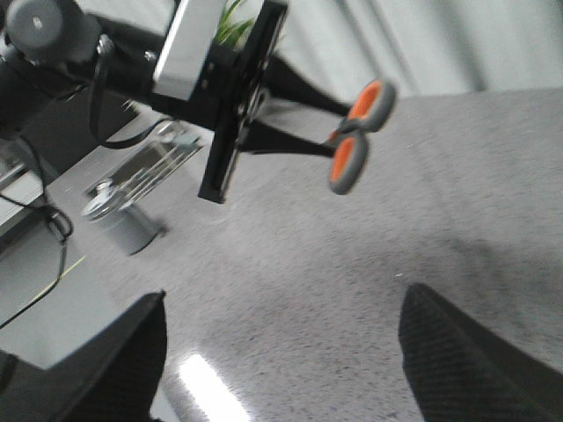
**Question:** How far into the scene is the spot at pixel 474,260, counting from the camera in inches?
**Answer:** 16.9 inches or so.

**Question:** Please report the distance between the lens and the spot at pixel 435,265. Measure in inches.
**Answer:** Its depth is about 17.7 inches.

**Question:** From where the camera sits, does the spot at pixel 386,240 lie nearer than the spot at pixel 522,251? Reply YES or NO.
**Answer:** NO

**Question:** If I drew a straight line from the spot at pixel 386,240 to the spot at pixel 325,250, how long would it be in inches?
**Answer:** Straight line: 3.4 inches.

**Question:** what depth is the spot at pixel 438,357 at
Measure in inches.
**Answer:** I'd estimate 3.6 inches.

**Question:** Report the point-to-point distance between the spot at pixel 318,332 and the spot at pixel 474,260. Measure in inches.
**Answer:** My estimate is 6.9 inches.

